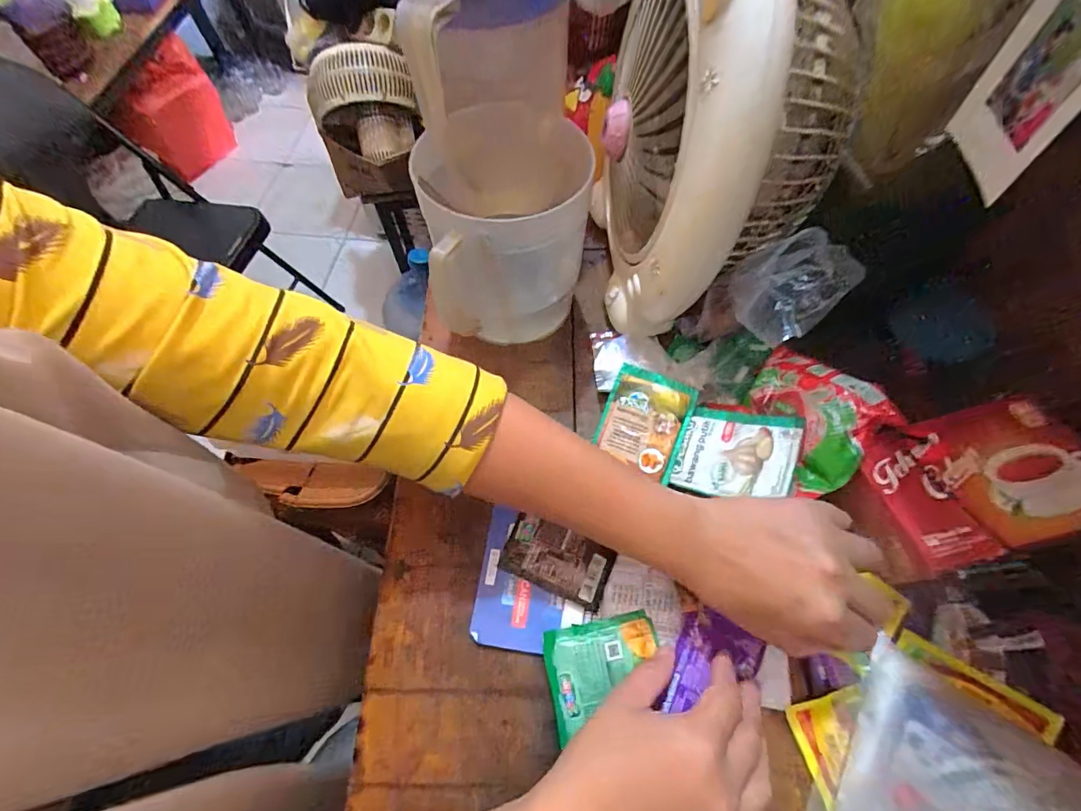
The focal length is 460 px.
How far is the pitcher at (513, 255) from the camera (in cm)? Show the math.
Edges: (560, 120), (558, 329)
Actual span ≈ 17.2 cm
Apparent span = sqrt((560 - 558)^2 + (329 - 120)^2) = 209 px
Distance from the camera = focal length * actual span / apparent span = 460 * 17.2 / 209 = 37.9 cm
